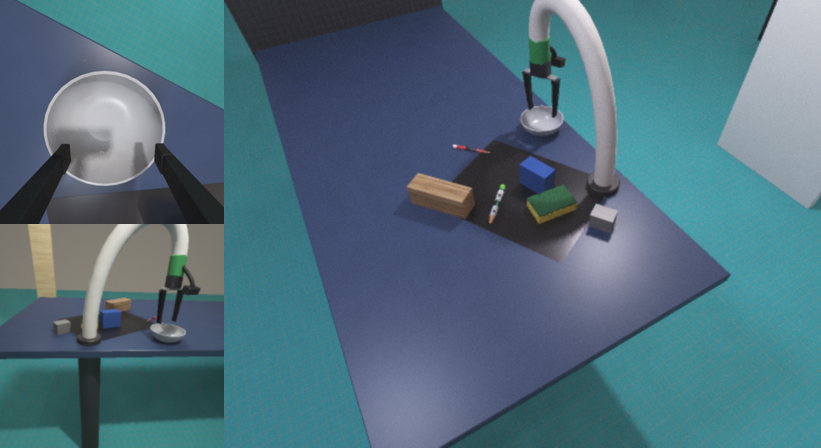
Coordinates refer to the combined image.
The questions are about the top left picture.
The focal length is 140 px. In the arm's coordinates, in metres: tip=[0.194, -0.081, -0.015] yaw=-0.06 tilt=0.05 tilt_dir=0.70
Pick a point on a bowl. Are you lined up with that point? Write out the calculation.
Bowl: at (105, 127)
Spot straight below the gripper: (110, 128)
Error right in the picture ≈ -0.007 m
Error up in the picture ≈ 0.002 m
Picture right, in the arm's axes = (cos(yaw), sin(yaw)) = (cos(-0.06), sin(-0.06)) = (0.998, -0.060)
Picture up, in the arm's axes = (-sin(yaw), cos(yaw)) = (0.060, 0.998)
Move = error right * picture right + error up * picture up = -0.007 * (0.998, -0.060) + 0.002 * (0.060, 0.998) = (-0.007, 0.002) m
Goal = tip + move = (0.194, -0.081) + (-0.007, 0.002) = (0.187, -0.079) m
Distance to move = sqrt((-0.007)^2 + 0.002^2) = 0.007 m
Lined up (within 0.02 m)? 0.007 < 0.02, so yes
